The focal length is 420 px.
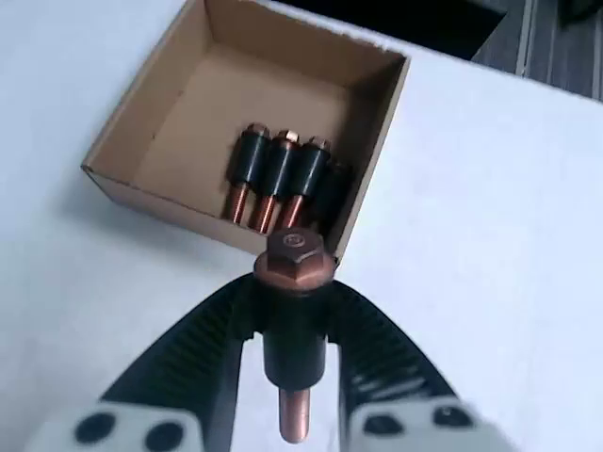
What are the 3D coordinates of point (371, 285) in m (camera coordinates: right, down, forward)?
(0.040, 0.038, 0.273)

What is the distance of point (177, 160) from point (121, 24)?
0.419ft

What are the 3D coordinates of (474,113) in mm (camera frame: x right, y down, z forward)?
(129, -88, 333)

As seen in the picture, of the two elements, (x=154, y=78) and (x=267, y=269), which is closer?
(x=267, y=269)

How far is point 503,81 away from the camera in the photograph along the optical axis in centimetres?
34.8

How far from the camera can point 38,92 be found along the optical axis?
11.63 inches

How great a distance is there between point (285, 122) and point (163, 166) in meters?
0.091

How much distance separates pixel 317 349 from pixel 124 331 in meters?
0.161

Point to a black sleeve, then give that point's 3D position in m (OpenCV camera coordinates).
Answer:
[294,353], at (-0.005, 0.038, 0.127)

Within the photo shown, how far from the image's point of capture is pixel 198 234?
0.272m

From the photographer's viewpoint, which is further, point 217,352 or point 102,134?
point 102,134

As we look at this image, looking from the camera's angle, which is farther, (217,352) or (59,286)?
(59,286)

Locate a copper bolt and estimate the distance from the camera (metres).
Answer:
[294,255], 0.114 metres

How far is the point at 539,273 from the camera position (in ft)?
0.943

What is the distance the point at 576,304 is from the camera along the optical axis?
28.2cm

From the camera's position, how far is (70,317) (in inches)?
9.66

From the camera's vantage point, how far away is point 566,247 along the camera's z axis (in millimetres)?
297

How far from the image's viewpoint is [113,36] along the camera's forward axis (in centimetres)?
32.1

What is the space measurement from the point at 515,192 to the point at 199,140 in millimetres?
230

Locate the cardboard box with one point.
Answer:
(152, 193)
